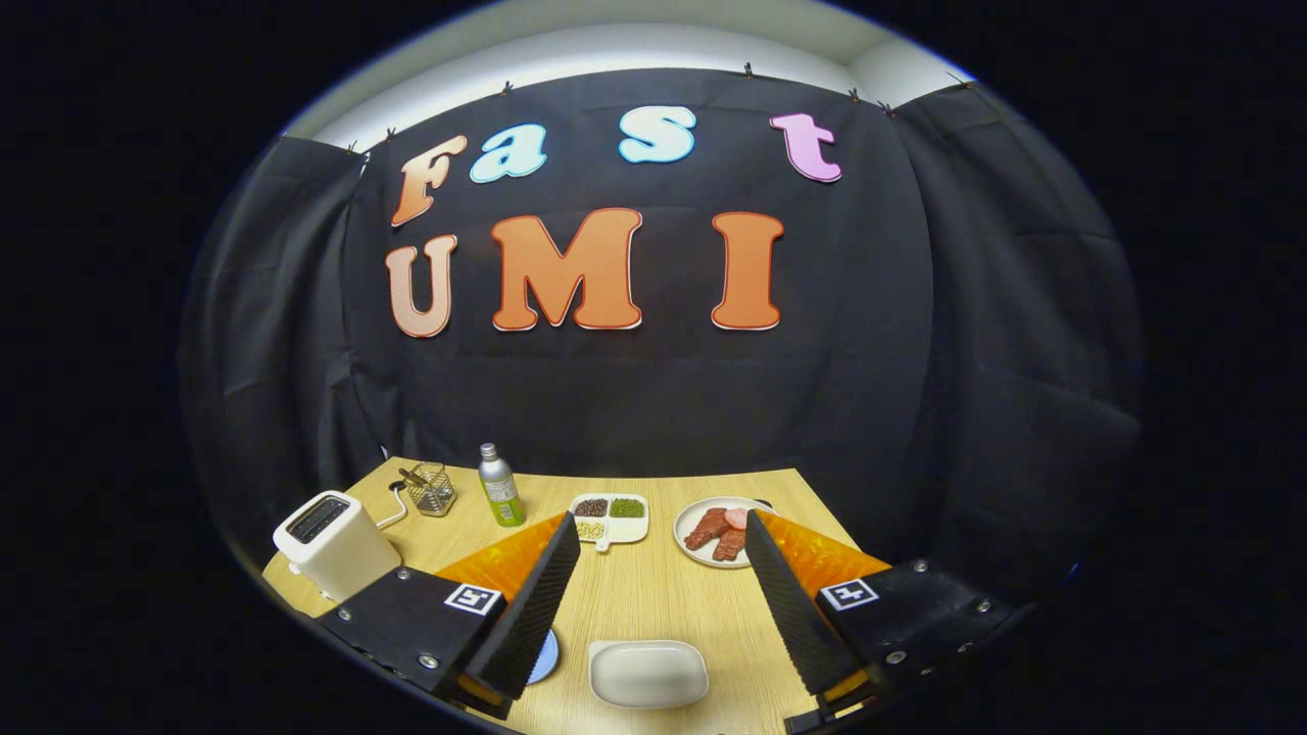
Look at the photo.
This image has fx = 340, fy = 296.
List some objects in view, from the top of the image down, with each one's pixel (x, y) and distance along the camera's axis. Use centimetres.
1. light blue letter: [516, 151]; 60.6 cm
2. orange letter: [597, 254]; 68.5 cm
3. orange letter: [398, 262]; 71.1 cm
4. orange letter: [745, 304]; 71.7 cm
5. green and silver bottle: [495, 476]; 51.5 cm
6. wire basket: [433, 497]; 53.8 cm
7. white round plate: [688, 519]; 58.6 cm
8. brown meat piece: [713, 524]; 54.9 cm
9. white divided tray: [617, 530]; 55.1 cm
10. brown meat piece: [732, 541]; 50.4 cm

